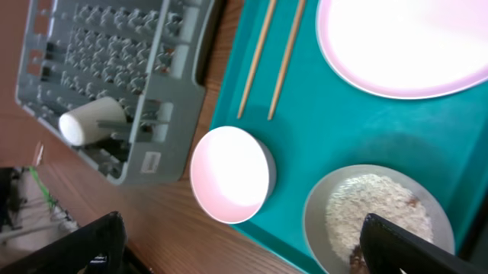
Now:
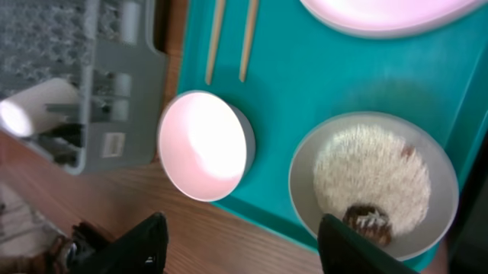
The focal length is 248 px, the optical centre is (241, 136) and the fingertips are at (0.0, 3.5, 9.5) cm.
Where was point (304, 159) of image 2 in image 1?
[319, 196]
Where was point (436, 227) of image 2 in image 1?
out of view
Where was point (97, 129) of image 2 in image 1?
[140, 147]
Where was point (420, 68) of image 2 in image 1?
[428, 128]
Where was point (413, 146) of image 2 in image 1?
[418, 199]
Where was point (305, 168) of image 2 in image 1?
[319, 204]
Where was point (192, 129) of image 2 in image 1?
[220, 157]
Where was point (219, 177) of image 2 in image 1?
[240, 203]
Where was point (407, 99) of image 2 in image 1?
[415, 156]
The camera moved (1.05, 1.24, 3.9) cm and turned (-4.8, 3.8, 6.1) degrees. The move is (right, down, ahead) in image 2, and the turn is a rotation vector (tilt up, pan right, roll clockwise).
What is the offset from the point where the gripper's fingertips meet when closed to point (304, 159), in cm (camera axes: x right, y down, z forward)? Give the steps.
In image 1: (319, 196)
Lens distortion: small
Without the rotation = (319, 196) rotated by (4.8, -3.8, -6.1) degrees = (305, 166)
Parallax in y = 166 − 159 = 7 px, too small to triangulate
Depth ≈ 22.9 cm
Right of the camera = (x − centre x) × depth / focal length = (304 − 241) × 22.9 / 248 = 5.8 cm
Down from the camera = (y − centre y) × depth / focal length = (159 − 136) × 22.9 / 248 = 2.1 cm
Offset = (right, down, depth) − fingertips = (5.8, 2.1, 22.9) − (0.0, 3.5, 9.5) = (5.8, -1.4, 13.4) cm
Between the fingers? no
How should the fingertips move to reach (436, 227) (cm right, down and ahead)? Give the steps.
In image 1: out of view, so can't triangulate
Depth ≈ 17.9 cm
Right of the camera ≈ 14.2 cm
Down from the camera ≈ 6.7 cm
Offset = (right, down, depth) − fingertips = (14.2, 6.7, 17.9) − (0.0, 3.5, 9.5) = (14.2, 3.2, 8.4) cm
Between the fingers? no
